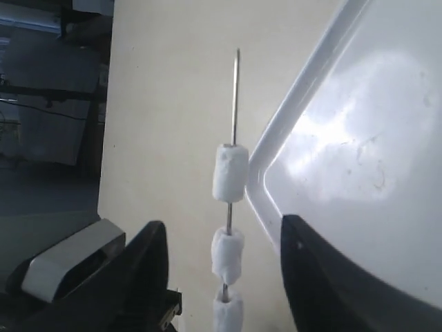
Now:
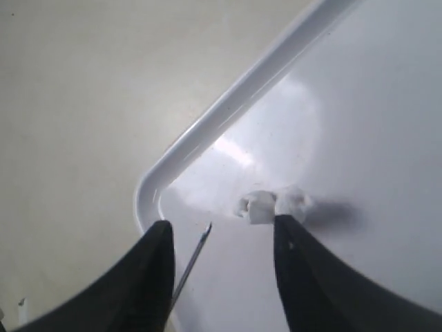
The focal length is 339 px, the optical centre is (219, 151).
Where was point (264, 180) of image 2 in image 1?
[347, 137]
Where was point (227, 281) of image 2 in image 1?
[332, 235]
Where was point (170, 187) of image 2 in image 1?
[271, 165]
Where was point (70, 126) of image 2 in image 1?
[189, 139]
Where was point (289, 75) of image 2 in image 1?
[353, 38]
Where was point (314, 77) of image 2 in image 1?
[375, 31]
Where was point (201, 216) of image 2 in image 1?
[299, 184]
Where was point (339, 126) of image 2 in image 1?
[407, 68]
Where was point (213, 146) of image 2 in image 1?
[299, 121]
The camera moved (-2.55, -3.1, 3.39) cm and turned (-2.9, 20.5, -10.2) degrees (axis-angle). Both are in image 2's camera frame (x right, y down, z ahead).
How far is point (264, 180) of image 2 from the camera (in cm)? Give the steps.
Same point in image 1: (347, 137)
Lens distortion: small
Without the rotation = (347, 137) rotated by (2.9, -20.5, 10.2) degrees = (223, 132)
Shift in y = 132 - 180 = -48 px
Pixels from centre = 132 - 151 = -19 px
Depth = (focal length * move down - pixels from centre * move ahead) / shift = (339 * (-3.1) - (-19) * 3.39) / (-48) = (-1050.9 - (-64.41)) / (-48) = -986.49 / (-48) = 20.6 cm
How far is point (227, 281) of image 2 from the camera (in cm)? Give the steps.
Same point in image 1: (332, 235)
Lens distortion: small
Without the rotation = (332, 235) rotated by (2.9, -20.5, 10.2) degrees = (193, 221)
Shift in y = 221 - 281 = -60 px
Pixels from centre = 221 - 151 = 70 px
Depth = (focal length * move down - pixels from centre * move ahead) / shift = (339 * (-3.1) - 70 * 3.39) / (-60) = (-1050.9 - 237.3) / (-60) = -1288.2 / (-60) = 21.5 cm
